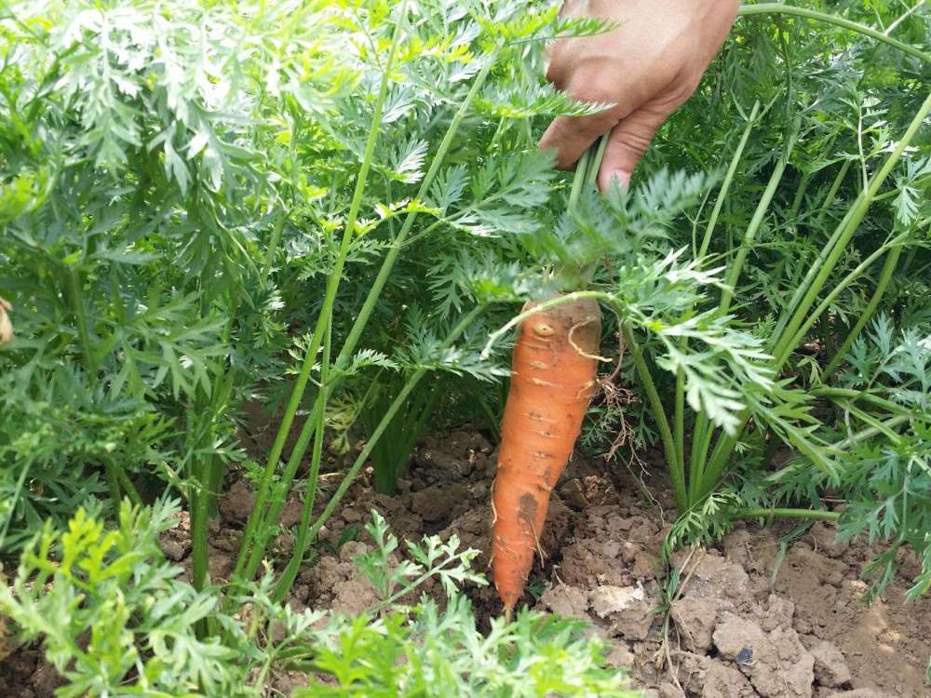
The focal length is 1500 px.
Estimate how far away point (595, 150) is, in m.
0.923
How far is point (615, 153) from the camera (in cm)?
91.6
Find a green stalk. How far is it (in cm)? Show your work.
Pixel: (327, 305)
Opposite edges: (234, 575), (406, 7)
Apparent size = sqrt((406 - 234)^2 + (575 - 7)^2) = 593 px
Physical size: about 31.8 cm
Distance = focal length * physical size / apparent size = 1500 * 31.8 / 593 = 80.4 cm
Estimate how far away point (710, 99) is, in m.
1.004
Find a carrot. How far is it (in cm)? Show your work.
Pixel: (539, 432)
Opposite edges: (505, 613), (573, 301)
Apparent size = sqrt((573 - 505)^2 + (613 - 301)^2) = 319 px
Physical size: about 19.9 cm
Distance = focal length * physical size / apparent size = 1500 * 19.9 / 319 = 93.6 cm
